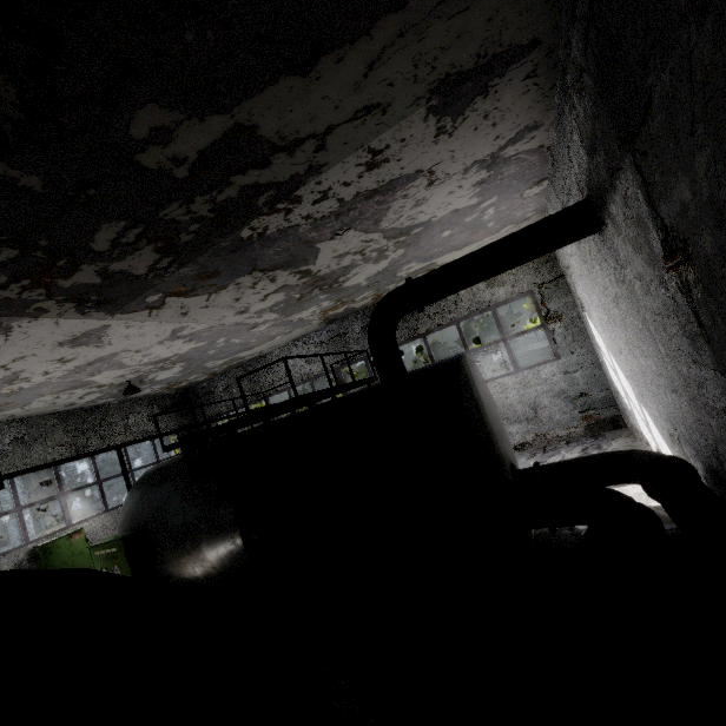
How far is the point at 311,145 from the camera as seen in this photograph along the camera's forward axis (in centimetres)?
487

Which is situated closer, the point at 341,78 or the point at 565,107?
the point at 341,78

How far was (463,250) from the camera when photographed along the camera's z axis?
12014mm

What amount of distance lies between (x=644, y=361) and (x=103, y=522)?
18030mm

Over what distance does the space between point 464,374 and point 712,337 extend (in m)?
3.37

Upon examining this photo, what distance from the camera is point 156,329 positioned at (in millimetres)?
9433

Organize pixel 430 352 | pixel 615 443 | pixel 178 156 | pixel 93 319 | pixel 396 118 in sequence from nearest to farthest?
pixel 178 156, pixel 396 118, pixel 93 319, pixel 615 443, pixel 430 352

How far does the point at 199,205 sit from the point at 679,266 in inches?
229

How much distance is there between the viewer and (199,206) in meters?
5.29

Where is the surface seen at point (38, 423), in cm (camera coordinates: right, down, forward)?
(-1198, 223, 1378)

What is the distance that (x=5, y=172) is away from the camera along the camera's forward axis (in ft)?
12.2

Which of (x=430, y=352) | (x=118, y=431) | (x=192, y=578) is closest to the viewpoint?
(x=192, y=578)

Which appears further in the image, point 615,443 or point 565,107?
point 615,443

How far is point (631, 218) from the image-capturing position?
461 centimetres

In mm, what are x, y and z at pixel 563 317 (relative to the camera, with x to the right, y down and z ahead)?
(6530, -1487, 12336)

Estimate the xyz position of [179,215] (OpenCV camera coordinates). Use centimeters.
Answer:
(-261, -211, 532)

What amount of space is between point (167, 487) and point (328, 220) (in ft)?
23.0

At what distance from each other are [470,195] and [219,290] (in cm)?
588

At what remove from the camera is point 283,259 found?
26.3 feet

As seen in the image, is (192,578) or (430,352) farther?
(430,352)

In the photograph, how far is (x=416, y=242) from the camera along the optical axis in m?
9.78

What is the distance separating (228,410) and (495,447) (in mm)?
14896

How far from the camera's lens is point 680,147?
9.82 feet
